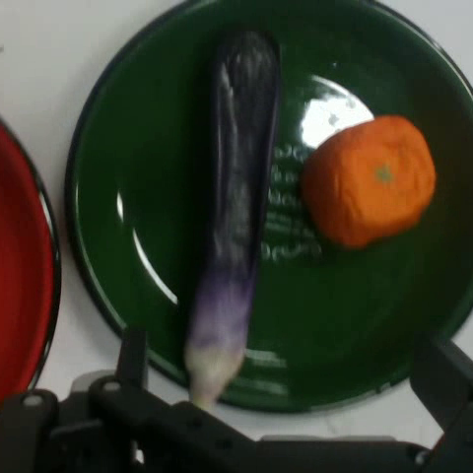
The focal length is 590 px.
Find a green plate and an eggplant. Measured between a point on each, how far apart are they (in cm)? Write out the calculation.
Green plate: at (340, 317), depth ≈ 31.5 cm
Eggplant: at (246, 79), depth ≈ 30.1 cm
Gap across the image ≈ 13.2 cm
Depth gap = 31.5 − 30.1 = 1.4 cm
Distance = √(gap across the image² + depth gap²) = √(13.2² + 1.4²) = 13.3 cm
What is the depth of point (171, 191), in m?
0.321
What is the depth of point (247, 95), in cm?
30.0
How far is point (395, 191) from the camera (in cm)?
28.6
